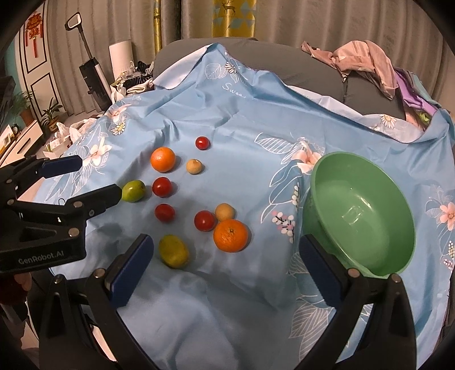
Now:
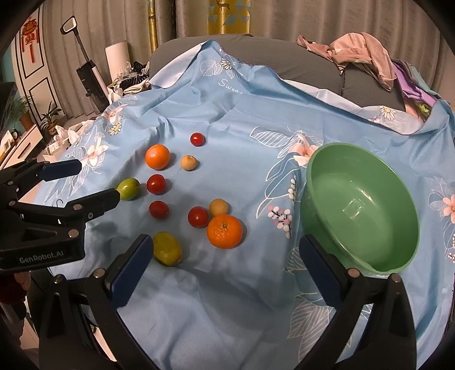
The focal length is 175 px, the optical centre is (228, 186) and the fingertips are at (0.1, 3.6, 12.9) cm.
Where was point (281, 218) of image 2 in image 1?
[285, 224]
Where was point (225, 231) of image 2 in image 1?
[232, 236]
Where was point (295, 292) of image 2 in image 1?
[296, 294]
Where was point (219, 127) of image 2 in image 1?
[224, 132]
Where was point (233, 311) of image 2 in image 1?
[239, 311]
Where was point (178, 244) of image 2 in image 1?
[185, 247]
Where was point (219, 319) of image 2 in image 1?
[225, 320]
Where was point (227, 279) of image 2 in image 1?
[233, 282]
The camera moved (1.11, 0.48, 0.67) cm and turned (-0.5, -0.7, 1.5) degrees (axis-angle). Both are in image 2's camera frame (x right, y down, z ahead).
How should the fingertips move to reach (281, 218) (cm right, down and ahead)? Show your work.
In image 1: (285, 224)
Lens distortion: small
Corrected for the turn = (285, 224) rotated by (0.5, 0.7, -1.5) degrees = (288, 221)
Disparity in x = 288 - 281 = 7 px, too small to triangulate
Estimated depth ≈ 20.1 cm
Right of the camera ≈ 6.4 cm
Down from the camera ≈ 3.9 cm
Offset = (right, down, depth) - fingertips = (6.4, 3.9, 20.1) - (0.1, 3.6, 12.9) = (6.3, 0.3, 7.2) cm
If I closed now, would that point be between the fingertips? no
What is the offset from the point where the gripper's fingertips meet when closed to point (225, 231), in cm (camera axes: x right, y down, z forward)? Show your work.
In image 1: (232, 236)
Lens distortion: small
Corrected for the turn = (232, 236) rotated by (0.5, 0.7, -1.5) degrees = (235, 234)
Disparity in x = 235 - 225 = 10 px
Pixels from centre = 235 - 228 = 7 px
Depth = (focal length * move right - pixels from centre * move ahead) / disparity = (175 * 1.11 - 7 * 0.67) / 10 = (194.25 - 4.69) / 10 = 189.56 / 10 = 19.0 cm
Right of the camera = (x - centre x) * depth / focal length = (225 - 228) * 19.0 / 175 = -0.3 cm
Down from the camera = (y - centre y) * depth / focal length = (231 - 186) * 19.0 / 175 = 4.9 cm
Offset = (right, down, depth) - fingertips = (-0.3, 4.9, 19.0) - (0.1, 3.6, 12.9) = (-0.4, 1.3, 6.1) cm
If I closed now, would that point be between the fingertips? no
